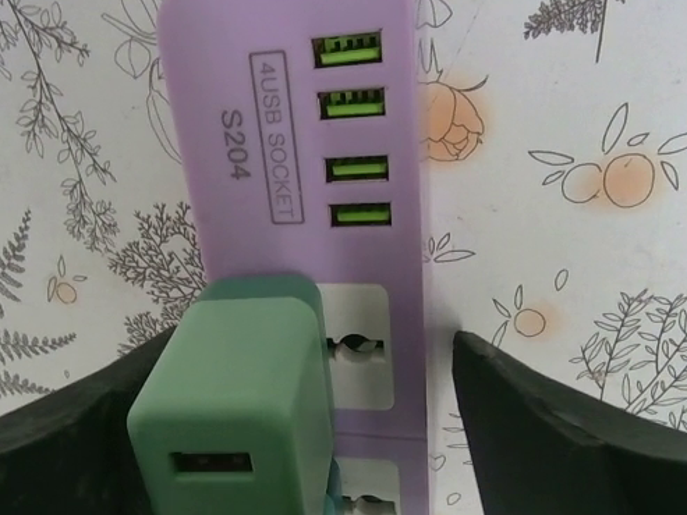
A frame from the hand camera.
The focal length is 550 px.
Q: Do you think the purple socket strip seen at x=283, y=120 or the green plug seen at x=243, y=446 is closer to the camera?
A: The green plug sits closer.
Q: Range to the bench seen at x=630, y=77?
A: Maybe 12.0 centimetres.
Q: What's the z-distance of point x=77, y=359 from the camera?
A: It's 18.1 centimetres away.
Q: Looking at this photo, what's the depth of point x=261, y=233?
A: Somewhere near 11.6 centimetres.
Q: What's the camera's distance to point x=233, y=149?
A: It's about 10.9 centimetres away.
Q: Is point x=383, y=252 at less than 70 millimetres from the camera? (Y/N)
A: N.
